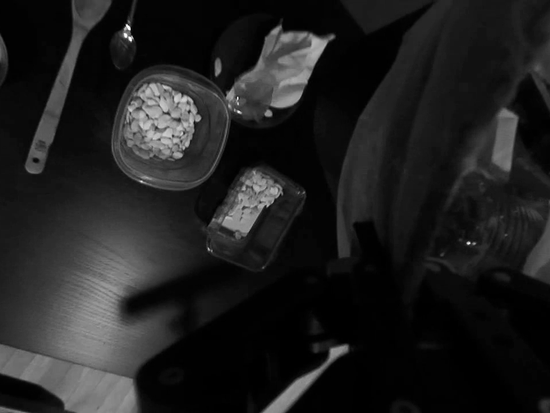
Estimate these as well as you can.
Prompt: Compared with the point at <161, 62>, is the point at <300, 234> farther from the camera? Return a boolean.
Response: True

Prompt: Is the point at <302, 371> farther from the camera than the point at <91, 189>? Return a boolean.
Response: False

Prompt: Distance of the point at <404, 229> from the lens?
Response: The estimated depth of the point at <404, 229> from the camera is 12.5 cm.

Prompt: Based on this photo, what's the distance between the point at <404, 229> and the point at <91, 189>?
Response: The estimated distance from the point at <91, 189> to the point at <404, 229> is 63.3 cm.

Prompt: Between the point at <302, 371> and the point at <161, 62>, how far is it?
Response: The actual distance between the point at <161, 62> and the point at <302, 371> is close to 63.5 cm.

